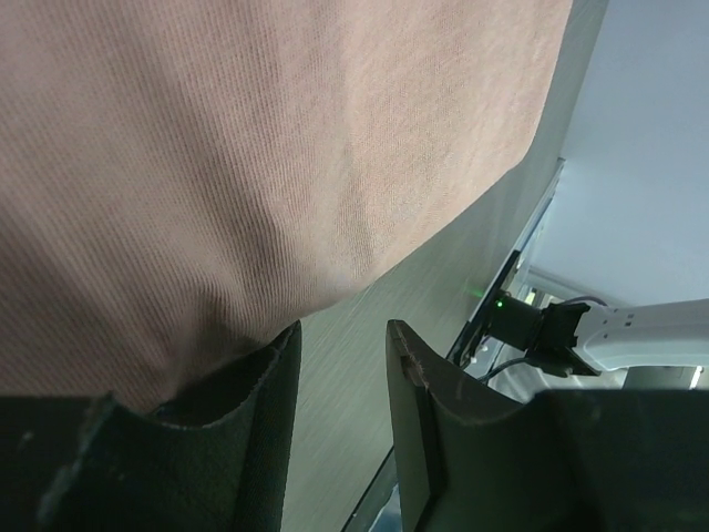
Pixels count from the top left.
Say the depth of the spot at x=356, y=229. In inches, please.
It's roughly 6.6 in from the lens.
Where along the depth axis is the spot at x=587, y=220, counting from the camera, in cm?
The camera is 77.1 cm from the spot at x=587, y=220.
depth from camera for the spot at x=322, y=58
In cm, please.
Roughly 12.0 cm.
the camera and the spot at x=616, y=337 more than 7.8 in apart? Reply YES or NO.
YES
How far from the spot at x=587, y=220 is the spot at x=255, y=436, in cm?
Close to 82.9 cm.
